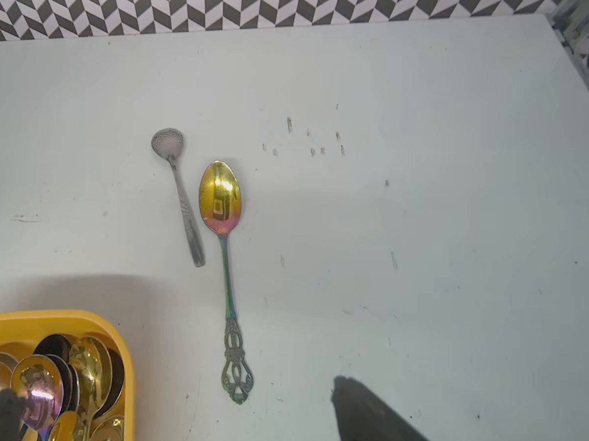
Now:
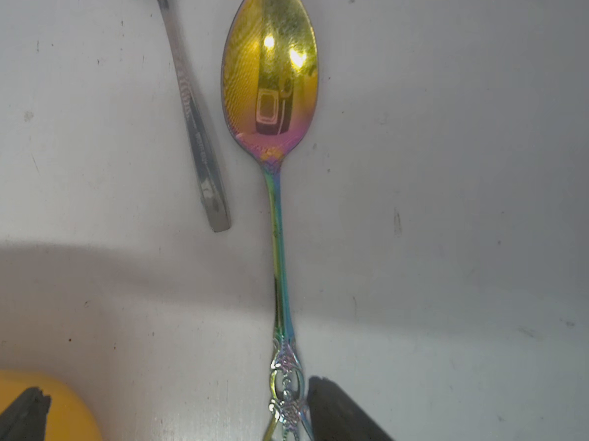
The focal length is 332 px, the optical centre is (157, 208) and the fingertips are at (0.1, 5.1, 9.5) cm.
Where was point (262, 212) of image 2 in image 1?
[219, 257]
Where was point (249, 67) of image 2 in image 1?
[209, 191]
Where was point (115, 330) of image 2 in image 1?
[144, 318]
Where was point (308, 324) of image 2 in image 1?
[243, 311]
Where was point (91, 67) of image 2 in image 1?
[137, 193]
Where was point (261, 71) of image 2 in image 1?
[215, 193]
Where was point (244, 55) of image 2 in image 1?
[207, 187]
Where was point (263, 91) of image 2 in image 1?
[216, 200]
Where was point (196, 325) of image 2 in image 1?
[186, 314]
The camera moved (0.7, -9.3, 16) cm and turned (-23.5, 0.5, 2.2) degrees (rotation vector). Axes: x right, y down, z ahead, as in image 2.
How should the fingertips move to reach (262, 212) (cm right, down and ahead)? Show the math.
Match in image 1: (219, 257)
Lens distortion: small
Without the rotation = (219, 257) rotated by (23.5, -0.5, -2.2) degrees = (217, 116)
Parallax in y = 116 - 212 = -96 px
Pixels from centre = 116 - 208 = -92 px
Depth = (focal length * move down - pixels from centre * move ahead) / parallax = (332 * (-9.3) - (-92) * 16) / (-96) = (-3087.6 - (-1472)) / (-96) = -1615.6 / (-96) = 16.8 cm
Right of the camera = (x - centre x) * depth / focal length = (262 - 157) * 16.8 / 332 = 5.3 cm
Down from the camera = (y - centre y) * depth / focal length = (212 - 208) * 16.8 / 332 = 0.2 cm
Offset = (right, down, depth) - fingertips = (5.3, 0.2, 16.8) - (0.1, 5.1, 9.5) = (5.2, -4.9, 7.3) cm
Between the fingers? no
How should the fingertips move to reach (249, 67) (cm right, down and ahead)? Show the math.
Match in image 1: (209, 191)
Lens distortion: small
Without the rotation = (209, 191) rotated by (23.5, -0.5, -2.2) degrees = (208, 41)
Parallax in x = 208 - 249 = -41 px
Pixels from centre = 208 - 157 = 51 px
Depth = (focal length * move right - pixels from centre * move ahead) / parallax = (332 * 0.7 - 51 * 16) / (-41) = (232.4 - 816) / (-41) = -583.6 / (-41) = 14.2 cm
Right of the camera: about 3.9 cm
Down from the camera: about -5.7 cm
Offset = (right, down, depth) - fingertips = (3.9, -5.7, 14.2) - (0.1, 5.1, 9.5) = (3.8, -10.8, 4.7) cm
Between the fingers? no
